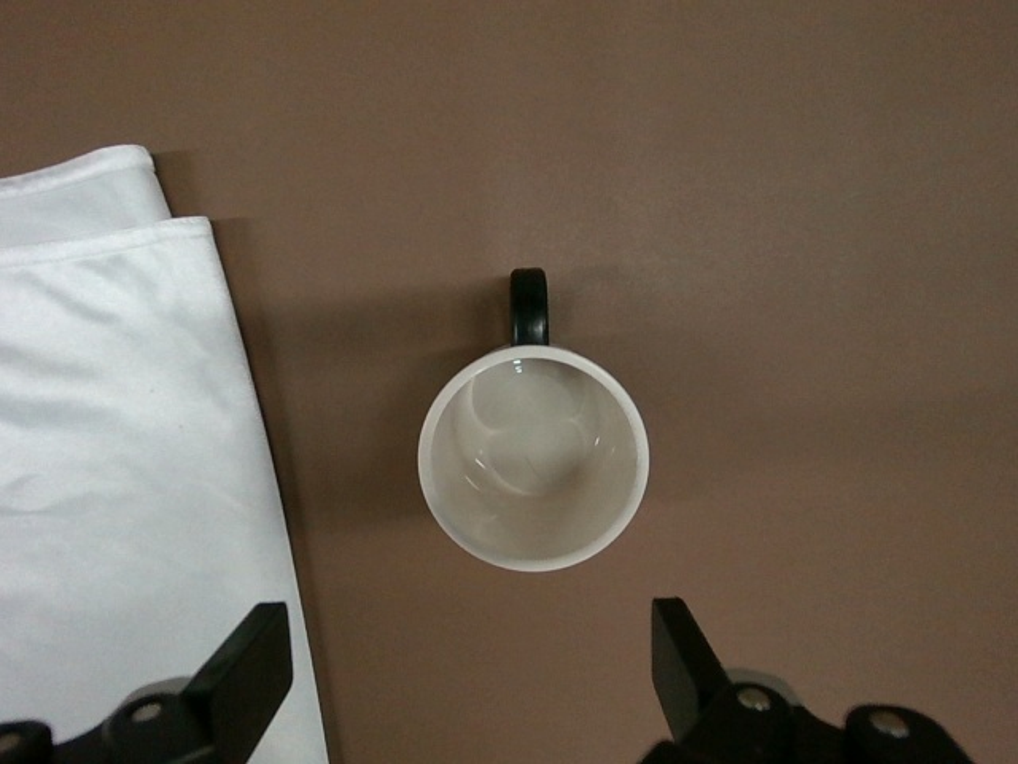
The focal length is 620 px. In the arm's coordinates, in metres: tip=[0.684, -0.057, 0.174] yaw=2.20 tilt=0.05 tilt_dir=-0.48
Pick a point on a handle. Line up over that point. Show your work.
Handle: pixel (528, 285)
Spot straight below the gripper: (502, 449)
Error right in the picture ≈ 0.016 m
Error up in the picture ≈ 0.088 m
Picture right, in the arm's axes = (cos(yaw), sin(yaw)) = (cos(2.20), sin(2.20)) = (-0.589, 0.808)
Picture up, in the arm's axes = (-sin(yaw), cos(yaw)) = (-0.808, -0.589)
Move = error right · picture right + error up · picture up = 0.016 · (-0.589, 0.808) + 0.088 · (-0.808, -0.589) = (-0.081, -0.039) m
New position = tip + move = (0.684, -0.057) + (-0.081, -0.039) = (0.603, -0.096) m
Distance to move = √((-0.081)² + (-0.039)²) = 0.090 m
Lined up already (within 0.02 m)? 0.090 ≥ 0.02, so no
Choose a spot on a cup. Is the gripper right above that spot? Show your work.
Cup: pixel (532, 449)
Spot straight below the gripper: (502, 449)
Error right in the picture ≈ 0.017 m
Error up in the picture ≈ -0.001 m
Picture right, in the arm's axes = (cos(yaw), sin(yaw)) = (cos(2.20), sin(2.20)) = (-0.589, 0.808)
Picture up, in the arm's axes = (-sin(yaw), cos(yaw)) = (-0.808, -0.589)
Move = error right · picture right + error up · picture up = 0.017 · (-0.589, 0.808) + (-0.001) · (-0.808, -0.589) = (-0.009, 0.014) m
New position = tip + move = (0.684, -0.057) + (-0.009, 0.014) = (0.675, -0.043) m
Distance to move = √((-0.009)² + 0.014²) = 0.017 m
Lined up (within 0.02 m)? 0.017 < 0.02, so yes
